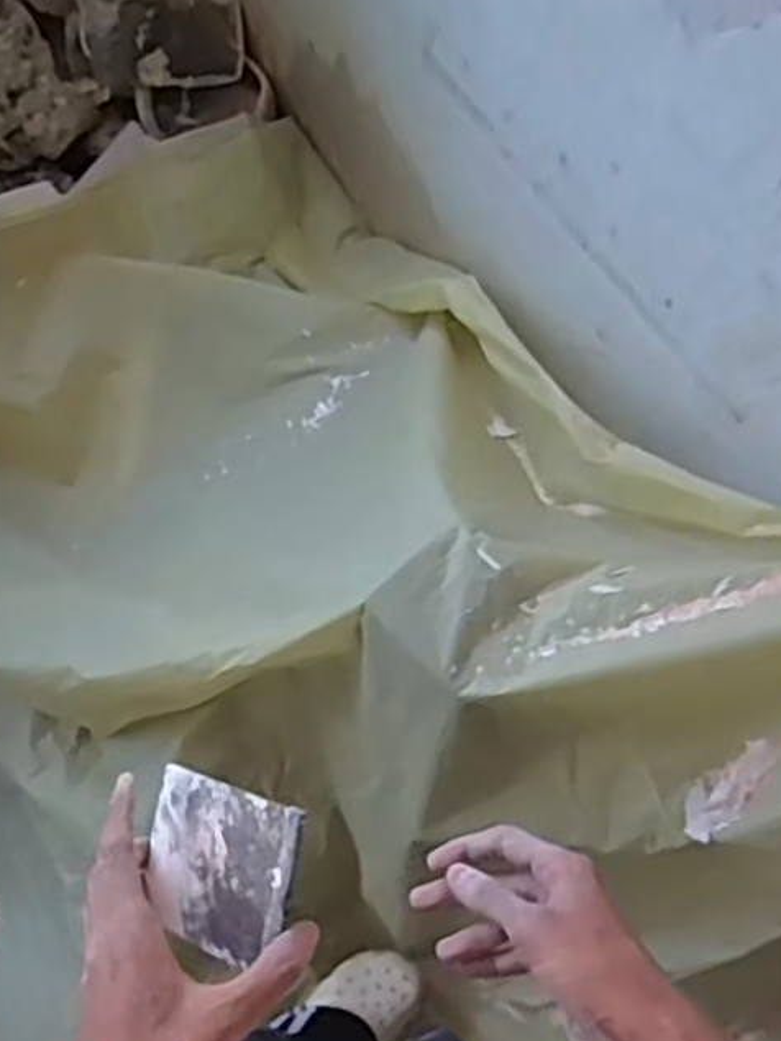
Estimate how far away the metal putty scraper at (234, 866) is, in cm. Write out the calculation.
Edges: (237, 786), (204, 955)
True size ≈ 8.4 cm
Size in pixels = √((237 - 204)² + (955 - 786)²) = 172 px
Focal length ≈ 1070 px
Depth = focal length × true size / size in pixels = 1070 × 8.4 / 172 = 52.3 cm
